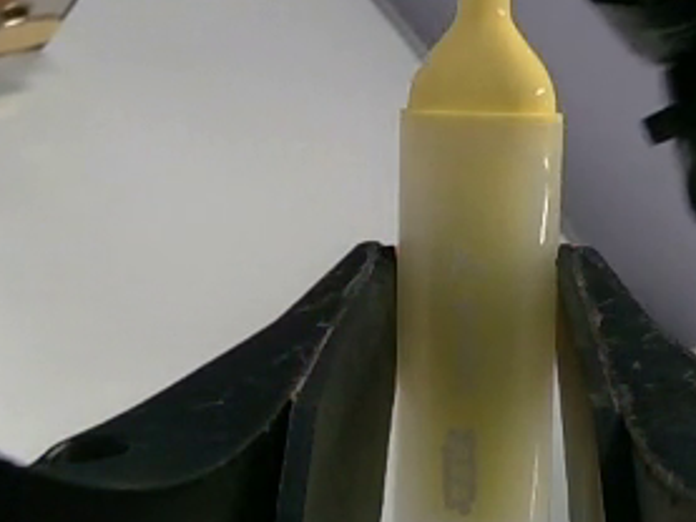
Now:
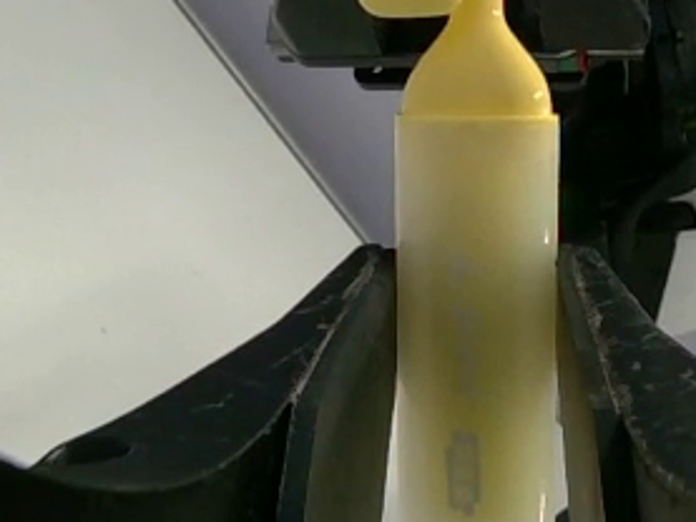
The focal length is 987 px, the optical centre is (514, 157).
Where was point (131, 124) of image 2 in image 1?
[298, 81]
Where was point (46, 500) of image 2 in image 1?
on the gripper
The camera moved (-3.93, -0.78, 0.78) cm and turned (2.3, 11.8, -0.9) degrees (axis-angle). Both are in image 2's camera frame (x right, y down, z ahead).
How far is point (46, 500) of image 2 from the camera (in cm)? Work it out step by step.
Same point in image 1: it moves with the camera, so can't triangulate
Estimated depth ~ 4.2 cm
